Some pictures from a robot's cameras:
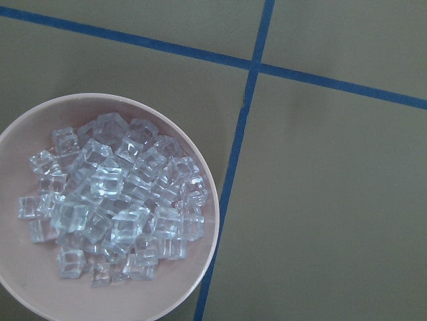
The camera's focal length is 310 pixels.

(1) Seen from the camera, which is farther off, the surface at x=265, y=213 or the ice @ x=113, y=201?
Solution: the surface at x=265, y=213
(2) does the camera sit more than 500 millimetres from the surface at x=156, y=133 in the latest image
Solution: no
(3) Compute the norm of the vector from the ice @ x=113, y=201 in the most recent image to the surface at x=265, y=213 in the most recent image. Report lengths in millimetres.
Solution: 167 millimetres
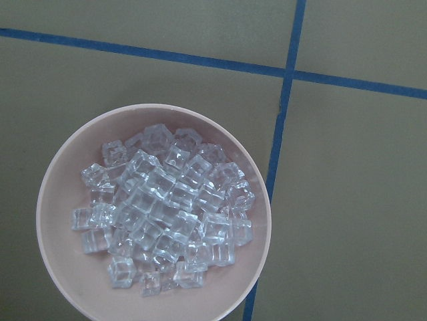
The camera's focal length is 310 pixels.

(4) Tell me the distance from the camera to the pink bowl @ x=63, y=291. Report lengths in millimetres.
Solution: 268 millimetres
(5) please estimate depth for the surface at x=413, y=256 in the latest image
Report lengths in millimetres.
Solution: 348 millimetres
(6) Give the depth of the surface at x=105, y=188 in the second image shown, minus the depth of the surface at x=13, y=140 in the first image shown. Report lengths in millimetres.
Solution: 56 millimetres
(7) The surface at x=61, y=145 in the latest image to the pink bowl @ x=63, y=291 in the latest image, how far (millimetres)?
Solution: 168 millimetres
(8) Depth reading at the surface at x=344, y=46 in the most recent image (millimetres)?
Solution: 341 millimetres
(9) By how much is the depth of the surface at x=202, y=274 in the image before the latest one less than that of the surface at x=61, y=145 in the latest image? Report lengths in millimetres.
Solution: 102 millimetres
